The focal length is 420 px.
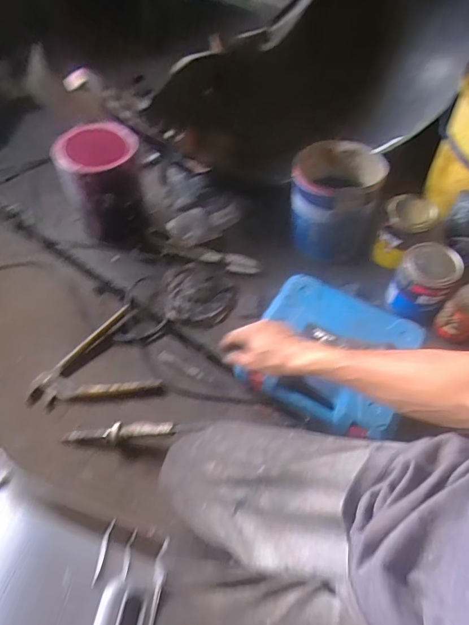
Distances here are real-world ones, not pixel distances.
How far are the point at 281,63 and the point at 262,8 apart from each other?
207 mm

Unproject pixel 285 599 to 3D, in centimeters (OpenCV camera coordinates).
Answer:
(4.3, 24.3, 35.2)

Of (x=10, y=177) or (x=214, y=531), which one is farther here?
(x=10, y=177)

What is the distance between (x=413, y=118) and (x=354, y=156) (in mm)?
331

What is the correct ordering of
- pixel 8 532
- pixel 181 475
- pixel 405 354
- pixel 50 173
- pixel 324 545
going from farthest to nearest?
1. pixel 50 173
2. pixel 181 475
3. pixel 405 354
4. pixel 324 545
5. pixel 8 532

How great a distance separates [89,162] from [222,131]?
0.442 meters

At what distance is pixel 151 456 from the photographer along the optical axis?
2.278 feet

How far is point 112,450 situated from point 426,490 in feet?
1.627

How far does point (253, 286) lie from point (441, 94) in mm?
655

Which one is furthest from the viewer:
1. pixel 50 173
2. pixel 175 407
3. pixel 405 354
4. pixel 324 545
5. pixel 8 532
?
pixel 50 173

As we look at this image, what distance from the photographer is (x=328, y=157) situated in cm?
84.8

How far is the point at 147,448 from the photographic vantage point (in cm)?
70.2

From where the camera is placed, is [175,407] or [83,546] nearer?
[83,546]

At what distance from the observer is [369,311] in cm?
76.4

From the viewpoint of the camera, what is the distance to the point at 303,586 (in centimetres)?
37.9

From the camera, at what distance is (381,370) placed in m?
0.475

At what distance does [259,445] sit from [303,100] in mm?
952

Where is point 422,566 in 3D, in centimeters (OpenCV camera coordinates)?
(16.0, 21.5, 35.2)

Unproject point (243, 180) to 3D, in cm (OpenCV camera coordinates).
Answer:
(2.0, -28.8, 90.7)

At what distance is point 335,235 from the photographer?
0.846 m

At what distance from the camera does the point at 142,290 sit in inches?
34.34

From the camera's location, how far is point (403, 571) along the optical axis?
13.80 inches

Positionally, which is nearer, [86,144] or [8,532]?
[8,532]
